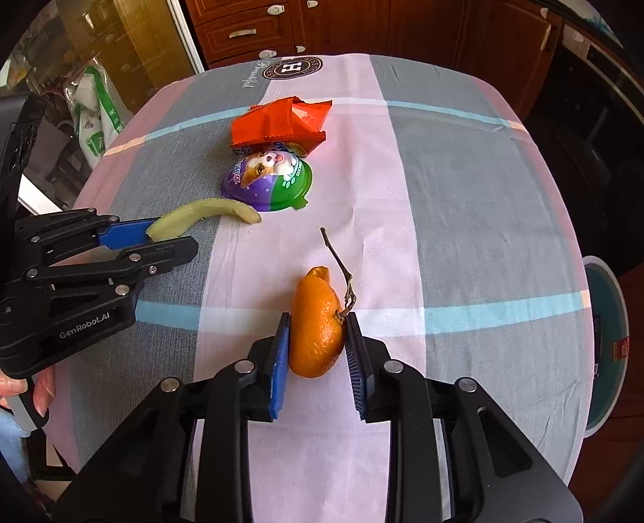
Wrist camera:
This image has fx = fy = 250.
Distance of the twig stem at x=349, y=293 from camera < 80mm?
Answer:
no
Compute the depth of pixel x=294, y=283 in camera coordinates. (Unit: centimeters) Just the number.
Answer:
14.1
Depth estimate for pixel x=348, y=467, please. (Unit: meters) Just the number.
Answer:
0.096
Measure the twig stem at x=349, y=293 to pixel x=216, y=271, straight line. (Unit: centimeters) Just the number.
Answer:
8.4
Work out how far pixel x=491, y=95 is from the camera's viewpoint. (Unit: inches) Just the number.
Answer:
8.8
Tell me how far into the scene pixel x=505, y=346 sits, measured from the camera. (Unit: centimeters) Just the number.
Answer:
11.2
